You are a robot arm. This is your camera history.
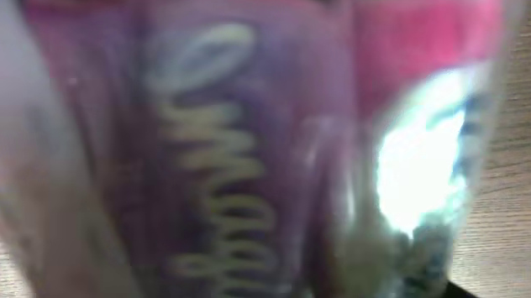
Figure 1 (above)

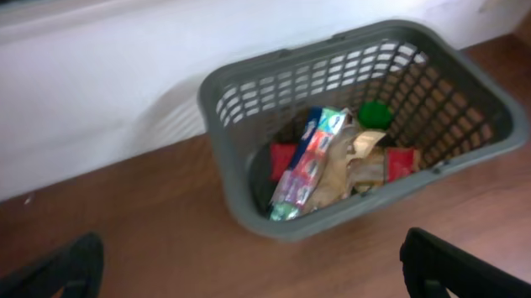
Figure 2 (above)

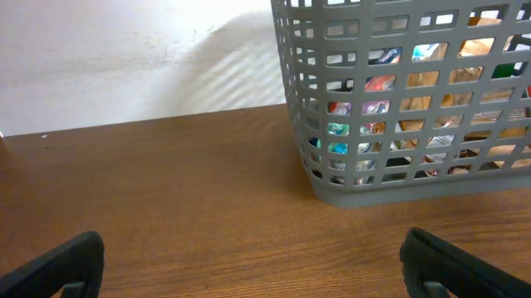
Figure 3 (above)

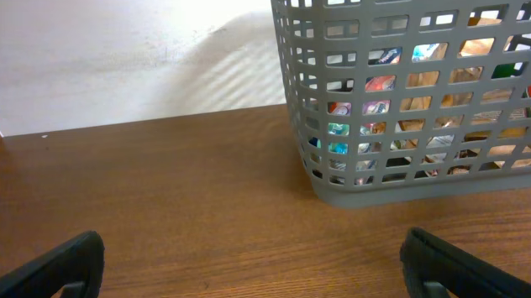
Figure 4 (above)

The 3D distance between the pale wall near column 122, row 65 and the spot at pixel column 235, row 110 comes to 24.7 centimetres.
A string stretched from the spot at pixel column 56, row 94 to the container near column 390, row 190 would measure 66.4 centimetres.
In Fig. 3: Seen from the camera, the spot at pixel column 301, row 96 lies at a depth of 27.1 centimetres.
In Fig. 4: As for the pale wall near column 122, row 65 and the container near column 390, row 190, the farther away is the pale wall.
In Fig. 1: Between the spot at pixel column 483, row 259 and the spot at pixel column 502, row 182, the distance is 4.4 centimetres.
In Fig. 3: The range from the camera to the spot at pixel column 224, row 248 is 30.1 centimetres.
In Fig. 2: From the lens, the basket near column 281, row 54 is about 48.3 centimetres away.
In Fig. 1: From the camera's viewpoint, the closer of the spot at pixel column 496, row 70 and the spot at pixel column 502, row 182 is the spot at pixel column 496, row 70.
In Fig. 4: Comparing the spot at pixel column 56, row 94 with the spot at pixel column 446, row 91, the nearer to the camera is the spot at pixel column 446, row 91.
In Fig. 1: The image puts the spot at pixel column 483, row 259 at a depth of 13.1 centimetres.
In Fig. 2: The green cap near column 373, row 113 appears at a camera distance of 61.9 centimetres.
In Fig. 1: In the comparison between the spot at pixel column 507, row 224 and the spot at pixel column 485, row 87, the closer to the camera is the spot at pixel column 485, row 87.
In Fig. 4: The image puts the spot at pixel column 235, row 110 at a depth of 61.8 centimetres.
